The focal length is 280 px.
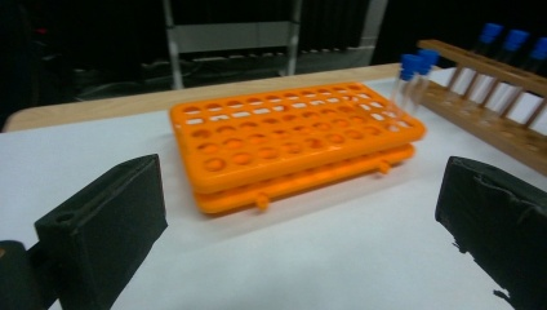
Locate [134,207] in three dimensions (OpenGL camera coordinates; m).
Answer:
(-0.036, -0.013, -0.072)

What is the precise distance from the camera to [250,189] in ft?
0.772

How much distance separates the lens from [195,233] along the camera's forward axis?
226mm

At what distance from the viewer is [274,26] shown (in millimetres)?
1772

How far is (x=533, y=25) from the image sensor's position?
2.833 feet

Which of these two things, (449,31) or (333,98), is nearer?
(333,98)

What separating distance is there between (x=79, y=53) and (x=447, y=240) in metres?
2.072

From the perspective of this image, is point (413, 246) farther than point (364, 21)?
No

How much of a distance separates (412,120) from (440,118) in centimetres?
15.5

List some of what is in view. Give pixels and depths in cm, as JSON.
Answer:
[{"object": "orange rack", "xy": [290, 141], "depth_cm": 25.2}]

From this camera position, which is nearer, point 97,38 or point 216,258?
point 216,258

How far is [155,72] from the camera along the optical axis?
77.20 inches

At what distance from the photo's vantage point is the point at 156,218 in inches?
3.20

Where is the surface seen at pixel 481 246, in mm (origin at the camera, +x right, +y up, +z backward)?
(53, -23, -71)

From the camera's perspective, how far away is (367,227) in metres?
0.243

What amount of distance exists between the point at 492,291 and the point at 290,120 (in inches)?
8.48

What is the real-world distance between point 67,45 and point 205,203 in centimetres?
198.9

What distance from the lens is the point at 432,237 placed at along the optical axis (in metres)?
0.240
